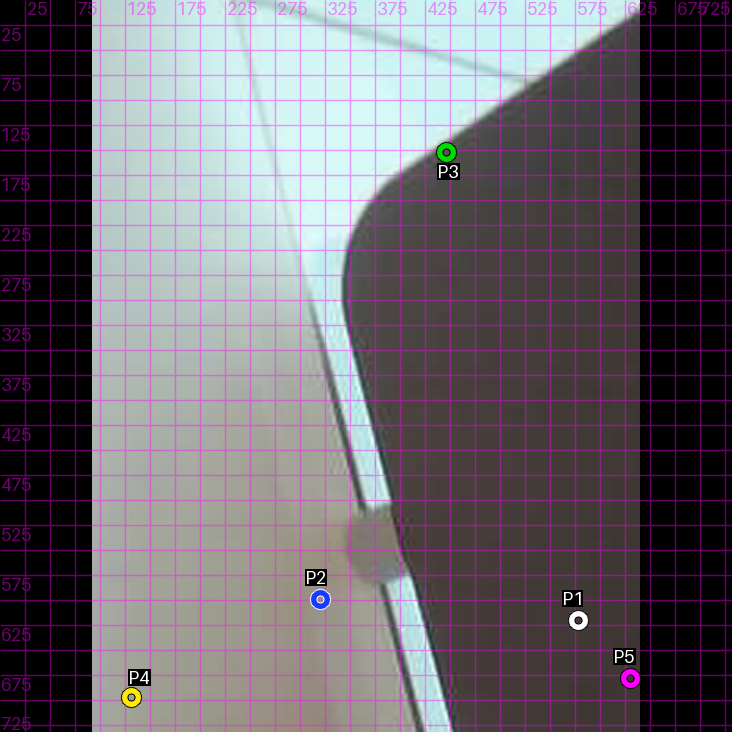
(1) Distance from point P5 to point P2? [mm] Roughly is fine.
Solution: 95
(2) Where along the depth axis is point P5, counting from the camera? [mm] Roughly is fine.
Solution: 313
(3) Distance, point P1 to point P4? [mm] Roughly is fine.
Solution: 117
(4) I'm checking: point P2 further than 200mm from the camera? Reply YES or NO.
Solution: YES.
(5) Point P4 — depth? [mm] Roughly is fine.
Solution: 305
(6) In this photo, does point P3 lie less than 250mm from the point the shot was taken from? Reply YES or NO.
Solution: NO.
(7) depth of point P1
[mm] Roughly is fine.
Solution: 324
